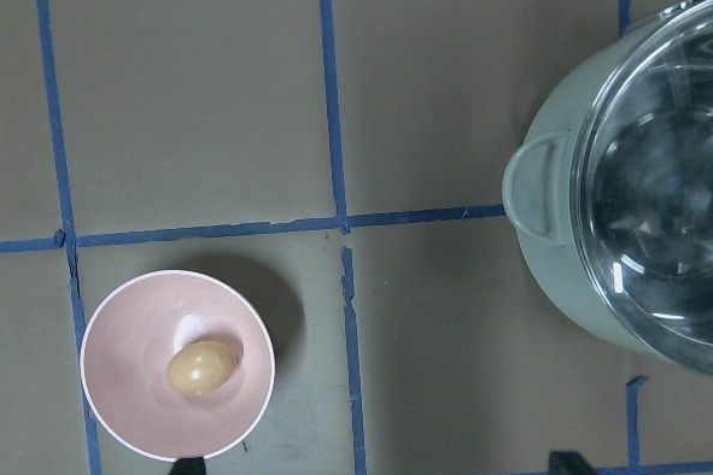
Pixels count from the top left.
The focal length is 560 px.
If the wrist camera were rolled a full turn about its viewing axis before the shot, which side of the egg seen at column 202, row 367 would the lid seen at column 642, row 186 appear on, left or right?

right

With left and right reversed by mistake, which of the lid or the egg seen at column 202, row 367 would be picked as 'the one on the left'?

the lid

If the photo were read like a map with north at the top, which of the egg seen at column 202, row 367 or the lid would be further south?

the egg

